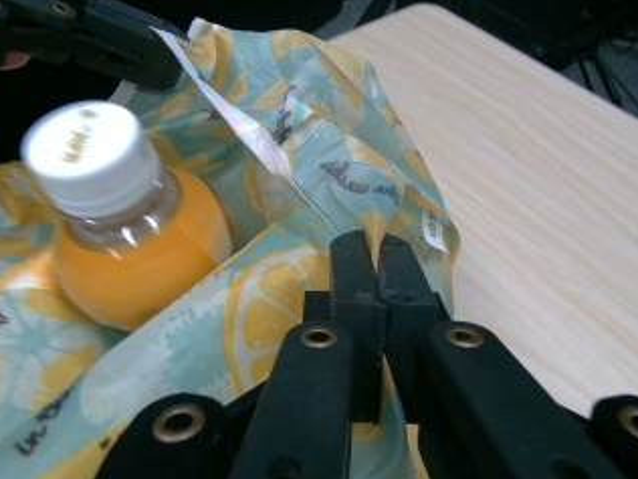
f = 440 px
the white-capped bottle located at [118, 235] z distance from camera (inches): 5
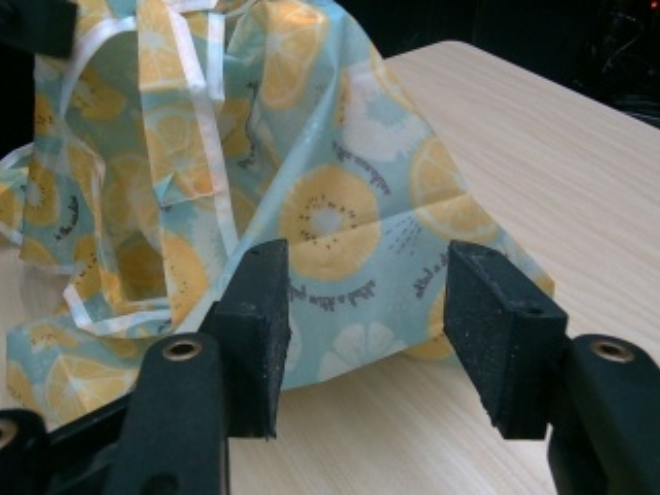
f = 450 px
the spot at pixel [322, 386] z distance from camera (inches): 10
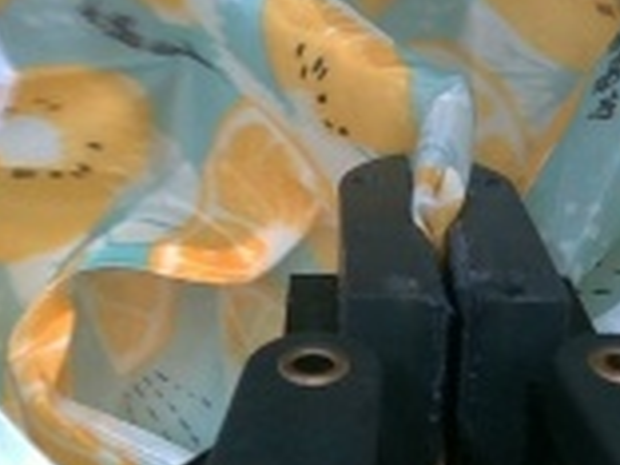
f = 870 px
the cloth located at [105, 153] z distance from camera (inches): 6
